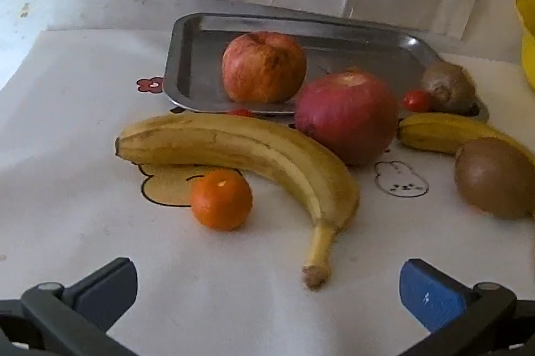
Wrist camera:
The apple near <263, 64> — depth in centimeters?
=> 29.6 cm
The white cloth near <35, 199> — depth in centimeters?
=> 21.8 cm
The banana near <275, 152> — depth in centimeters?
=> 24.0 cm
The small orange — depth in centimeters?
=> 21.2 cm
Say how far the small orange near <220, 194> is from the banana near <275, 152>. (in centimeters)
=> 4.7 cm
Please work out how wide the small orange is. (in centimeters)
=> 3.3 cm
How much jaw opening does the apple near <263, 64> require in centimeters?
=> 6.6 cm
